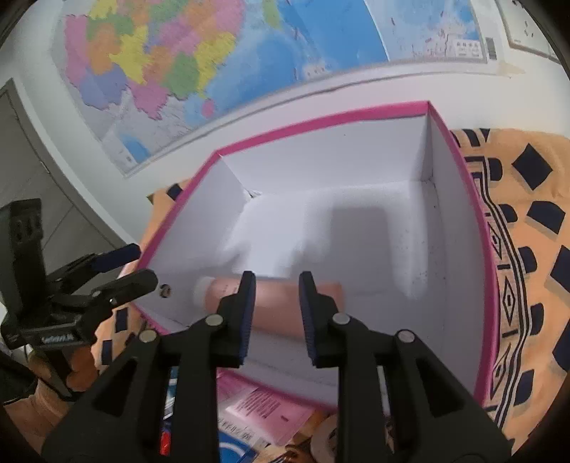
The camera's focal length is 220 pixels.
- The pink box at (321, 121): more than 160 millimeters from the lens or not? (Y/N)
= Y
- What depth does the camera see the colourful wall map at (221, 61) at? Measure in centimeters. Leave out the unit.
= 23.8
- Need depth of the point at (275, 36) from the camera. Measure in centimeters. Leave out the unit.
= 19.3
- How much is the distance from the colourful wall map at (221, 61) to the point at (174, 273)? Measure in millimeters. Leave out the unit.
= 294
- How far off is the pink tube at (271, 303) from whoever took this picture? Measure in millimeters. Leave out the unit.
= 199
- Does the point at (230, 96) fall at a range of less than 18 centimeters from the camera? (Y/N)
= N
